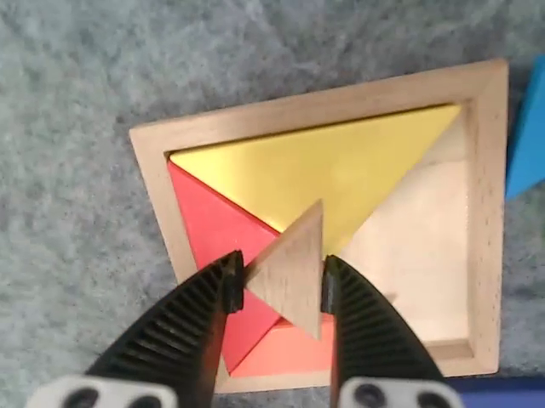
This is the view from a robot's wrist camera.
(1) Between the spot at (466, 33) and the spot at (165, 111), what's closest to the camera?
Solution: The spot at (466, 33)
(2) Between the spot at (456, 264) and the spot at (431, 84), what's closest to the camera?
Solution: The spot at (431, 84)
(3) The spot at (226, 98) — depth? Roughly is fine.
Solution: About 14 cm
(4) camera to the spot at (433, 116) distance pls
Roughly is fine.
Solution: About 12 cm
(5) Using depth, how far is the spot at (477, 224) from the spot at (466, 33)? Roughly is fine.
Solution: About 6 cm
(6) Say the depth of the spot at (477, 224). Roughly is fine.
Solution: About 14 cm
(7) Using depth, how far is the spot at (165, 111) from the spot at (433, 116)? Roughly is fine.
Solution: About 9 cm
